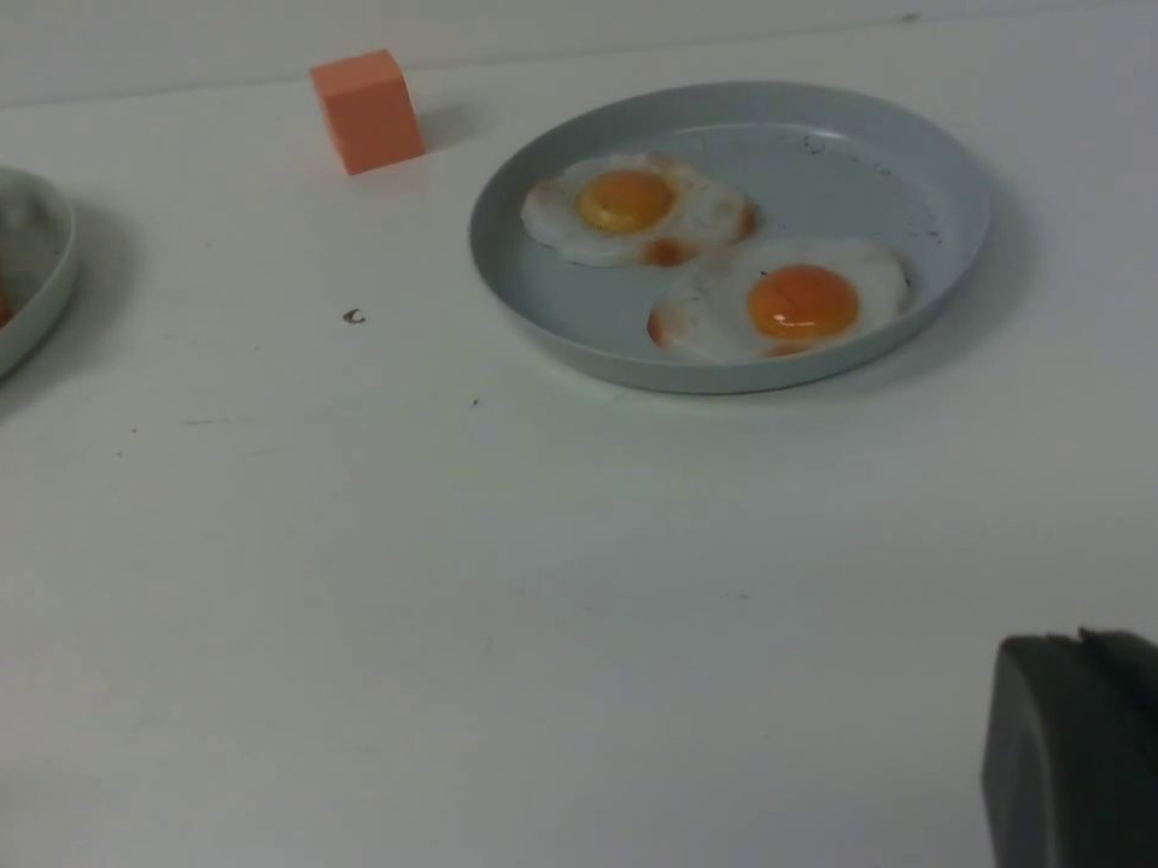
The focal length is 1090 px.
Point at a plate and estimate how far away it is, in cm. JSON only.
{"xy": [846, 166], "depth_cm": 43.8}
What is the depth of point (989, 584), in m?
0.289
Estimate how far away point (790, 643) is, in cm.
28.2
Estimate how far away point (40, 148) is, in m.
0.529
